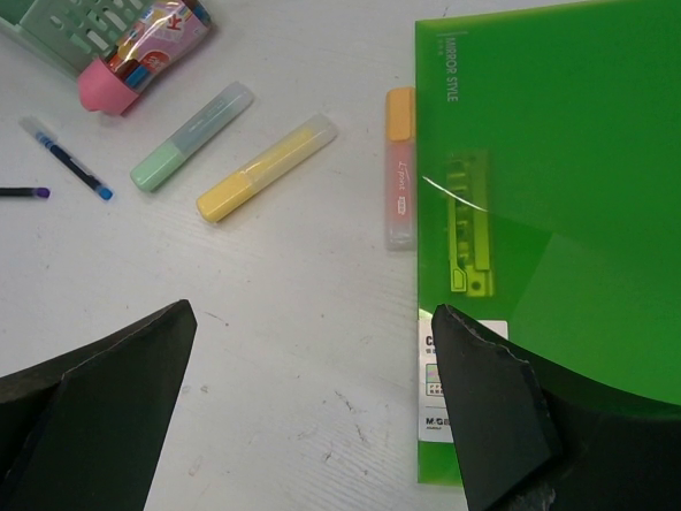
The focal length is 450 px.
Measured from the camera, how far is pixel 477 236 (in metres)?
0.288

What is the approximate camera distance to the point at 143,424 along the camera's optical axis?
0.361 feet

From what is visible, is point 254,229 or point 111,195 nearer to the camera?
point 254,229

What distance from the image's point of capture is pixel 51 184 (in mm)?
406

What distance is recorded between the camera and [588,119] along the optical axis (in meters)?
0.293

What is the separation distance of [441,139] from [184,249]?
0.685ft

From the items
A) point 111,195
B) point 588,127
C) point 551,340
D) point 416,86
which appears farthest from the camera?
point 111,195

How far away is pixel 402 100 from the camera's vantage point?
0.317 meters

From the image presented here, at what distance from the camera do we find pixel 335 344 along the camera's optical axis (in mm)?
302

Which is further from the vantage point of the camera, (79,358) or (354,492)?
(354,492)

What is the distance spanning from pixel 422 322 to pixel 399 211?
0.075 meters

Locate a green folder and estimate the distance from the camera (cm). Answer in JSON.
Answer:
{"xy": [586, 154], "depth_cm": 28.7}

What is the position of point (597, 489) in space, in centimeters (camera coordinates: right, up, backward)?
(3.6, -3.3, -6.3)

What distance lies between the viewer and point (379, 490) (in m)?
0.272

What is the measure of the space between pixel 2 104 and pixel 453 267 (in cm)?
47.7

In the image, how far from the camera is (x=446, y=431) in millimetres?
259

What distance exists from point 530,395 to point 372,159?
0.876ft

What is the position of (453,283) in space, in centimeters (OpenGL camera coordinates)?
(7.0, -1.8, -28.2)
